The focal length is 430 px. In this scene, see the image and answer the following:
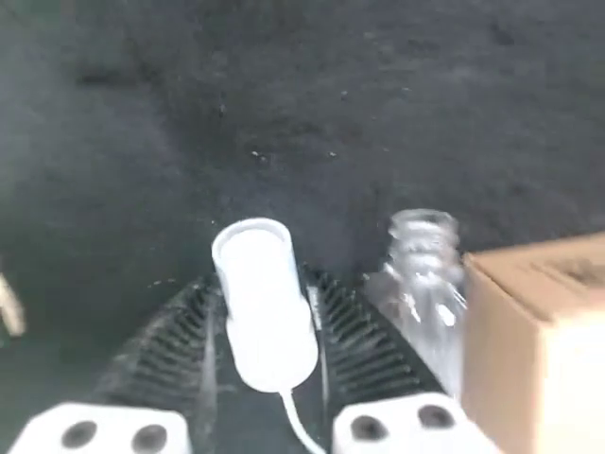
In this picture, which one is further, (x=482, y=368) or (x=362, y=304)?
(x=482, y=368)

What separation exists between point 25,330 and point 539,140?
192 millimetres

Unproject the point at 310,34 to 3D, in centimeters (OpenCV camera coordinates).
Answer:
(0.4, -5.8, 13.3)

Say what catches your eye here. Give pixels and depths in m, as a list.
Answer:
- cardboard box (539, 340): 0.116 m

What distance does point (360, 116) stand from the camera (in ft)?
0.46

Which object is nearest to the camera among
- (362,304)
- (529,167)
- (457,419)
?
(457,419)

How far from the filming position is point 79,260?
15.0cm

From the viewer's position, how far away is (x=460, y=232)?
153 mm

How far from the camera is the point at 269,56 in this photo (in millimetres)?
135

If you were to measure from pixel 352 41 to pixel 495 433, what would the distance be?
5.41 inches

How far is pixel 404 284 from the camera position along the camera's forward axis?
0.450 ft

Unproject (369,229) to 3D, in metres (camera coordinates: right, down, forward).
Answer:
(0.026, 0.003, 0.151)

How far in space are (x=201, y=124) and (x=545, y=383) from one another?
0.414 feet

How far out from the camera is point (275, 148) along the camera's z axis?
0.14 metres

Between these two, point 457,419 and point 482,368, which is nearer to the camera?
point 457,419

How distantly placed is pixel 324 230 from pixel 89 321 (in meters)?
0.09

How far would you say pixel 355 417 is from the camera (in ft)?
0.26

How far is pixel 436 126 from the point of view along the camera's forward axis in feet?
0.47
